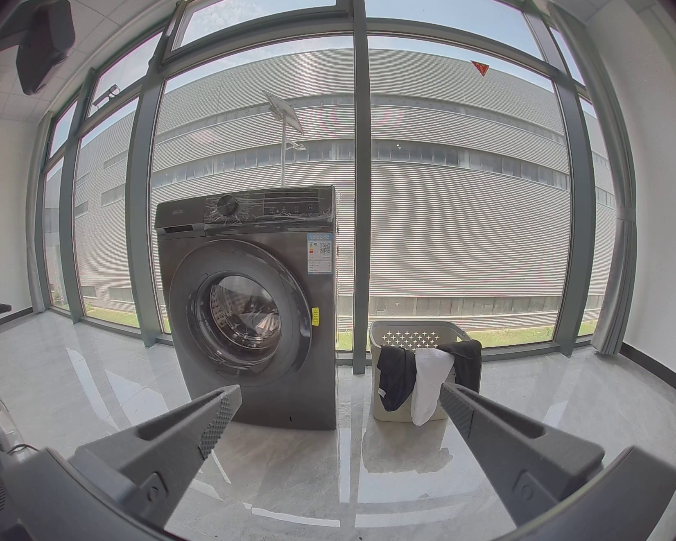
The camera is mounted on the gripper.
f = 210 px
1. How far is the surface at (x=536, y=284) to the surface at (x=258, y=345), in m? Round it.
approx. 1.58 m
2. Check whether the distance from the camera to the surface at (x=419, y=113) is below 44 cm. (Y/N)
N
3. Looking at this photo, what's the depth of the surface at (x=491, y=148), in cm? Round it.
approx. 94 cm
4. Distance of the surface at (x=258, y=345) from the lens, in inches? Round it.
approx. 27 in
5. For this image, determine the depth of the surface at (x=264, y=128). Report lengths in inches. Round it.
approx. 41 in
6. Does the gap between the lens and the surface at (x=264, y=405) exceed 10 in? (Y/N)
Y
